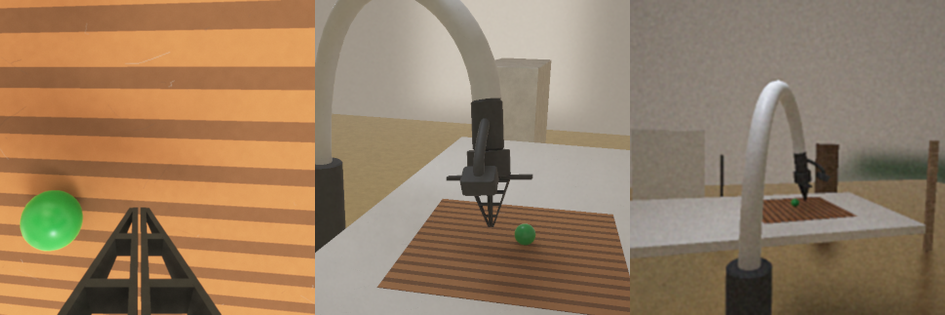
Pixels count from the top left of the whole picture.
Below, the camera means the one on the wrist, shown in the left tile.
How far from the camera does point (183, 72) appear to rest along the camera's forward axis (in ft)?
0.329

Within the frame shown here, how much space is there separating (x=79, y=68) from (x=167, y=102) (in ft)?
0.146

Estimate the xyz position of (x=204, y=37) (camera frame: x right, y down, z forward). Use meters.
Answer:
(0.020, -0.051, 0.095)

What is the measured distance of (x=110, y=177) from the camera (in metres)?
0.121

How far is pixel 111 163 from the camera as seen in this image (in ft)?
0.387

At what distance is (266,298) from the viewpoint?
0.153 metres

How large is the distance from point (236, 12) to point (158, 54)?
3.5cm

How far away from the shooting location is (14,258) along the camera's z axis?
0.148 m

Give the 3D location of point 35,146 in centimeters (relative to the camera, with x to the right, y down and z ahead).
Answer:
(-6.9, -0.6, 11.5)

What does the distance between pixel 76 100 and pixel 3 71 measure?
1.51 inches

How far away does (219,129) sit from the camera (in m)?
0.110

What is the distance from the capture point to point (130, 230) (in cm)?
13.5

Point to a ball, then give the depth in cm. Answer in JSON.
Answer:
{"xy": [51, 221], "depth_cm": 9.9}

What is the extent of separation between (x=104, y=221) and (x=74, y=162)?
0.042 meters

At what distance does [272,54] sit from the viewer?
0.319 ft
